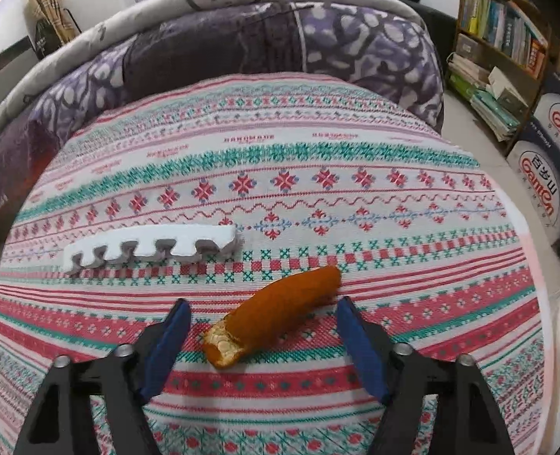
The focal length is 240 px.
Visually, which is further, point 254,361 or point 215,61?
point 215,61

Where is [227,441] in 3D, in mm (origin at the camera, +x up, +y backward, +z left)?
(-113, -86, 26)

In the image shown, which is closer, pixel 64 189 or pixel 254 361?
pixel 254 361

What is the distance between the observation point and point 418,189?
0.161 meters

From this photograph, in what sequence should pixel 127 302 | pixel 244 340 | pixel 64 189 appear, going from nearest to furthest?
pixel 244 340 < pixel 127 302 < pixel 64 189

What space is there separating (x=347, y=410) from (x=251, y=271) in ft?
0.320

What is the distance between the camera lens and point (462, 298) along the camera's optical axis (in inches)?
4.66

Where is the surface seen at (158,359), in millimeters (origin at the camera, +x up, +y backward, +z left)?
(-47, -69, 44)

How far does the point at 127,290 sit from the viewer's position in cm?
13.2

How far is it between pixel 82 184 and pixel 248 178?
18.4 centimetres

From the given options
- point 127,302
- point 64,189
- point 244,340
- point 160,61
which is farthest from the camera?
point 160,61

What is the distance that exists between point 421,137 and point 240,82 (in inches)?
8.53

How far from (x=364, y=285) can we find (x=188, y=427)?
0.130 metres

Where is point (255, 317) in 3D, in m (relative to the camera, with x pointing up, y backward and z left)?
(-0.042, -0.107, 0.011)

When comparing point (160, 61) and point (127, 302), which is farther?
point (160, 61)

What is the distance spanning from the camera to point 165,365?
7.3 cm

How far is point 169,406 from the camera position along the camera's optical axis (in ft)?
0.314

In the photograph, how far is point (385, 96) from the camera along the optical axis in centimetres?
31.6

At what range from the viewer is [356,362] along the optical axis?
8.4 centimetres

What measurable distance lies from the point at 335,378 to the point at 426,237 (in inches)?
4.23

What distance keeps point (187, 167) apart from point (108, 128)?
0.632 feet

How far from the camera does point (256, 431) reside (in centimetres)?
9.0

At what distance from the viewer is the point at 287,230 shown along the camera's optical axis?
148 mm
